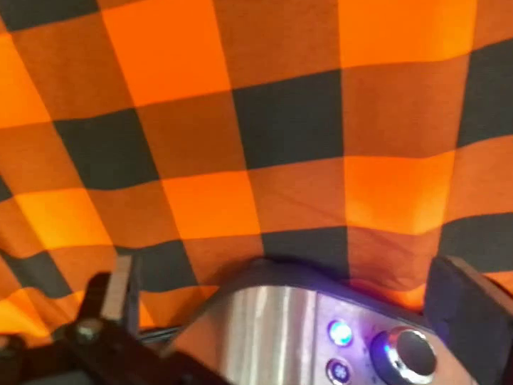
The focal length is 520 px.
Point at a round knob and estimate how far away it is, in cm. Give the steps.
Position in the image: (404, 359)
Endpoints: (371, 356), (435, 356)
Size in pixels = 435 - 371 = 64 px
True size ≈ 2.8 cm
Depth = focal length × true size / size in pixels = 520 × 2.8 / 64 = 22.8 cm
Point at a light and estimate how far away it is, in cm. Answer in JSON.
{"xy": [341, 333], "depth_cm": 23.1}
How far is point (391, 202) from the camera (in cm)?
22.2
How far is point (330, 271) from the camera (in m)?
0.264
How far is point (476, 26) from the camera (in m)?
0.166
